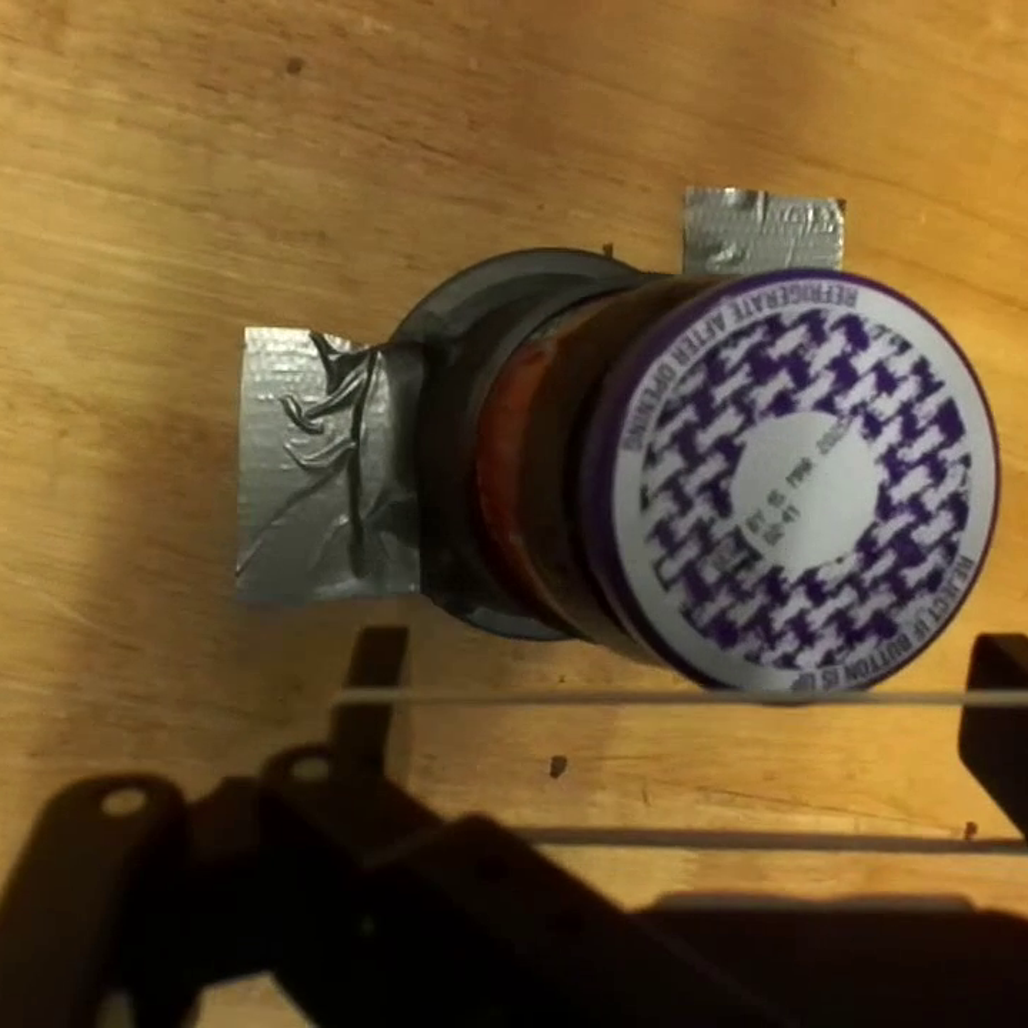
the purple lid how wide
Maybe 0.061m.
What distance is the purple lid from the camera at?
Maybe 0.142m.
